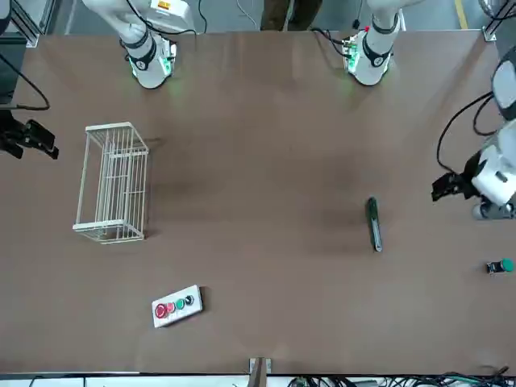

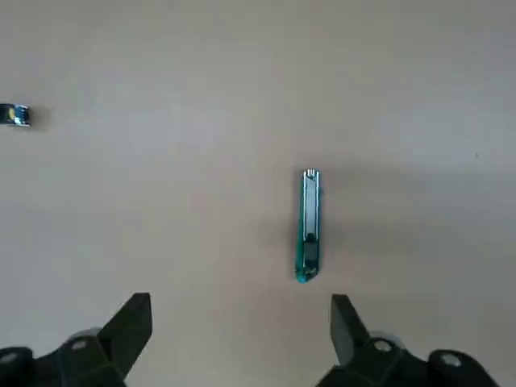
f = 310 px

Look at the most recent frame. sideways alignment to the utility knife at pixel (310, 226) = 8 centimetres to the right
